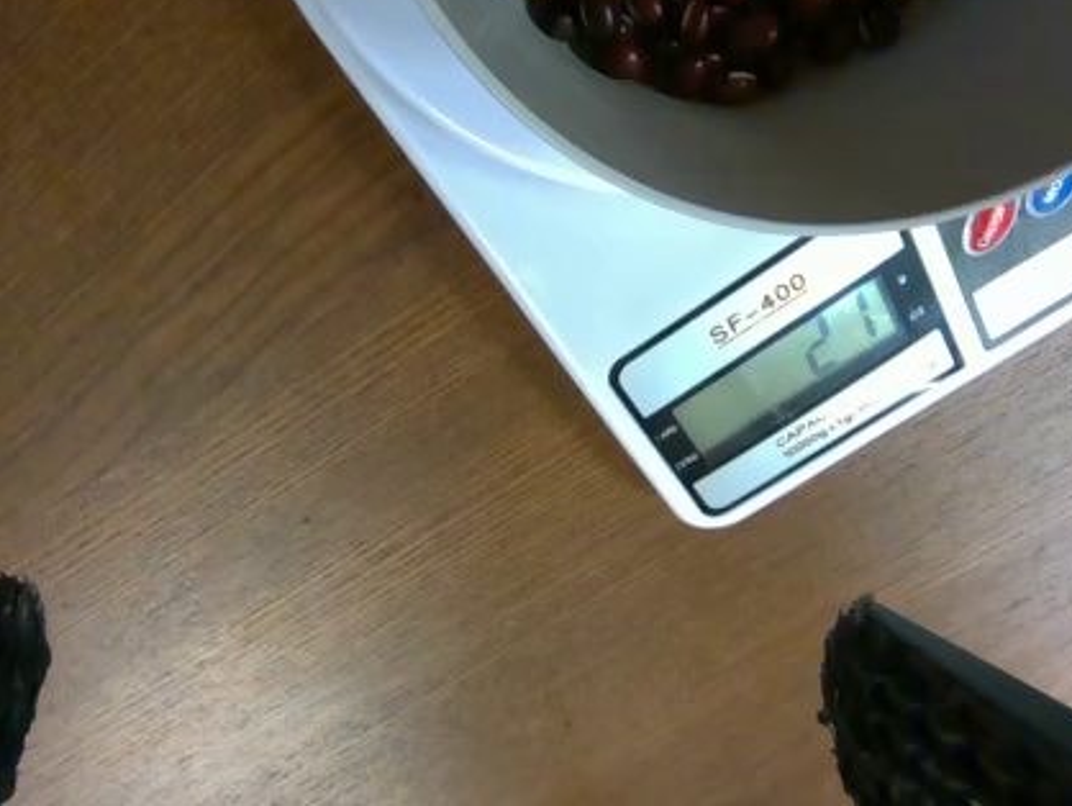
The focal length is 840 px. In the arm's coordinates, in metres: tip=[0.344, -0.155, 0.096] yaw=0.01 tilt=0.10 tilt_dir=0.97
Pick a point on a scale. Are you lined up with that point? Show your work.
Scale: at (752, 345)
Going straight down, the gripper lands at: (420, 325)
Gap right in the image ~ 0.071 m
Gap up in the image ~ 0.001 m
Image right, in the arm's axes = (cos(yaw), sin(yaw)) = (cos(0.01), sin(0.01)) = (1.000, 0.010)
Image up, in the arm's axes = (-sin(yaw), cos(yaw)) = (-0.010, 1.000)
Move = gap right * image right + gap up * image up = 0.071 * (1.000, 0.010) + 0.001 * (-0.010, 1.000) = (0.071, 0.002) m
Goal = tip + move = (0.344, -0.155) + (0.071, 0.002) = (0.415, -0.153) m
Length of the move = sqrt(0.071**2 + 0.002**2) = 0.071 m
Lined up (within 0.02 m)? 0.071 >= 0.02, so no
